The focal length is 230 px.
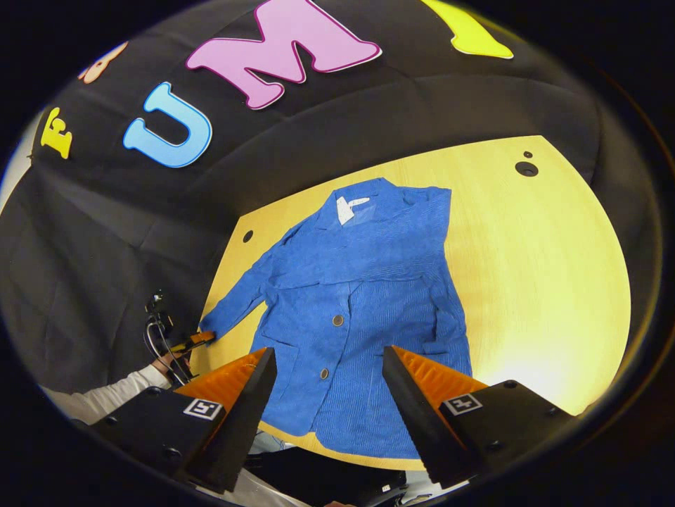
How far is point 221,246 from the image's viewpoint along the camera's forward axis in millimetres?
952

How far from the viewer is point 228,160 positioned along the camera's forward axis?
541mm

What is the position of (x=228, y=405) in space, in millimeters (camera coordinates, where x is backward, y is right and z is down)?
(-68, -46, 76)

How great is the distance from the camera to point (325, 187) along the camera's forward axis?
2.163 ft

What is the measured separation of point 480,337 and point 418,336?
9.5 centimetres

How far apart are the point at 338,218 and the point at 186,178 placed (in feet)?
1.736

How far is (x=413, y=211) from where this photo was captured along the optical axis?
41.7 centimetres

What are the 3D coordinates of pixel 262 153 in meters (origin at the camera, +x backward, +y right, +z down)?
(-0.535, -0.197, -0.311)

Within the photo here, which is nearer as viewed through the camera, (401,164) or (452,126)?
(452,126)

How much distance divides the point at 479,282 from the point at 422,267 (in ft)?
0.326

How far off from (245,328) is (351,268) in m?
0.335

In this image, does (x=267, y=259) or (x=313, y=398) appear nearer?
(x=313, y=398)

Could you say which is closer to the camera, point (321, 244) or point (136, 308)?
point (321, 244)

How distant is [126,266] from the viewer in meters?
0.646

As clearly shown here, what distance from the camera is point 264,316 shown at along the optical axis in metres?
0.482

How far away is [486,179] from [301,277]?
1.569ft

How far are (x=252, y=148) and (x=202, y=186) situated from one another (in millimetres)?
276

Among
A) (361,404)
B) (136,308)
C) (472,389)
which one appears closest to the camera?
(472,389)

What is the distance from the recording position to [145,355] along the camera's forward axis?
2.523 feet

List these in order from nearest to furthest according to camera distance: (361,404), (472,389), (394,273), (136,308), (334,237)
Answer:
(472,389)
(361,404)
(394,273)
(334,237)
(136,308)

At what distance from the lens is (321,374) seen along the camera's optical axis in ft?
1.076

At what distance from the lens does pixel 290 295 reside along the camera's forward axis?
47.2 cm

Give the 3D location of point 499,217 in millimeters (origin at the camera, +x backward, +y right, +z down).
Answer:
(-326, 296, -74)
